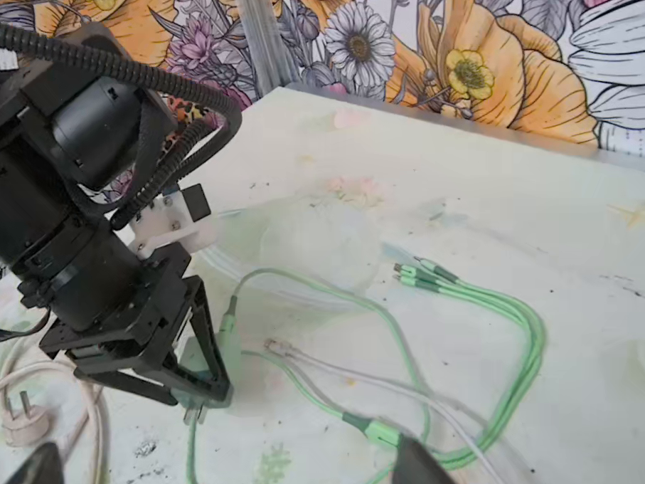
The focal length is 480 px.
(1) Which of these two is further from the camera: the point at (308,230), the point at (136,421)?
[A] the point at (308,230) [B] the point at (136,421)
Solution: A
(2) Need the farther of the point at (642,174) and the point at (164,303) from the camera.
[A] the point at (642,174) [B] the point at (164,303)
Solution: A
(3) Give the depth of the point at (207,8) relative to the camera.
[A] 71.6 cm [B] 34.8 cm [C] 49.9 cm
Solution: A
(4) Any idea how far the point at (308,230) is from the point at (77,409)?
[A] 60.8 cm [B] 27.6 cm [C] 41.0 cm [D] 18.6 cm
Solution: B
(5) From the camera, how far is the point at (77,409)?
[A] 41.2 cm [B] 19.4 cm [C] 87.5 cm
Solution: A
